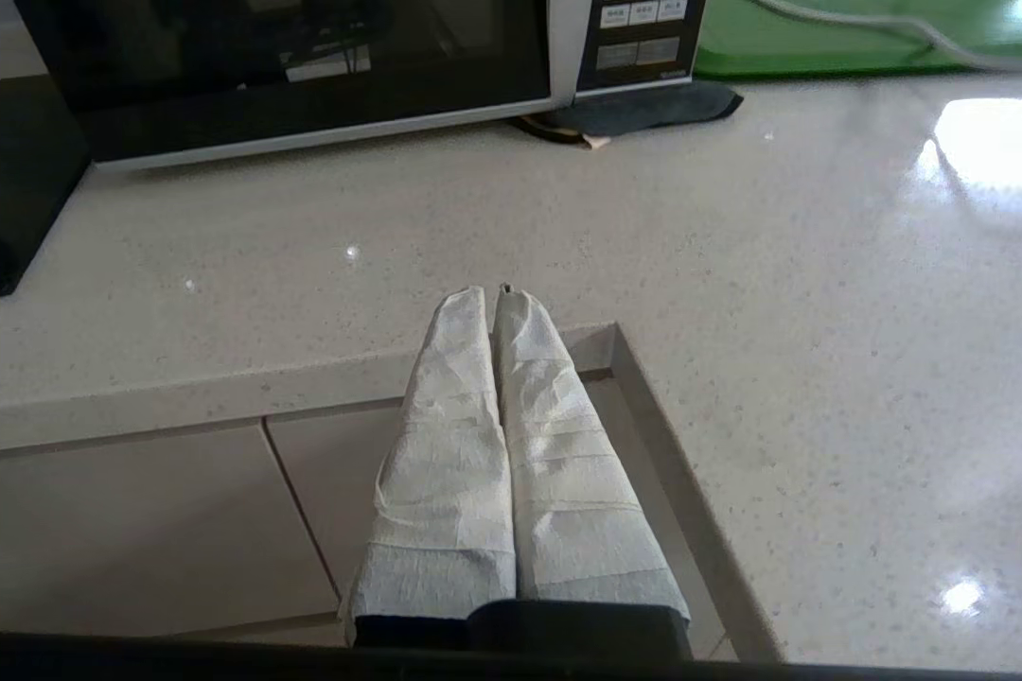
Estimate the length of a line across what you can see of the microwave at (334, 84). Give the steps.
Physical size ≈ 46.7 cm
Opposite edges: (56, 84), (668, 84)
Apparent size = 668 - 56 = 612 px
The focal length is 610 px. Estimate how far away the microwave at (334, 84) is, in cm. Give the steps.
Depth = focal length * physical size / apparent size = 610 * 46.7 / 612 = 46.5 cm
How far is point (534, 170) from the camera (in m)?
0.480
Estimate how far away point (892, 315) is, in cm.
33.6
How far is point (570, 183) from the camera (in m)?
0.461
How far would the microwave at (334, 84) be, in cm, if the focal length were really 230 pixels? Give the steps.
Depth = focal length * physical size / apparent size = 230 * 46.7 / 612 = 17.6 cm
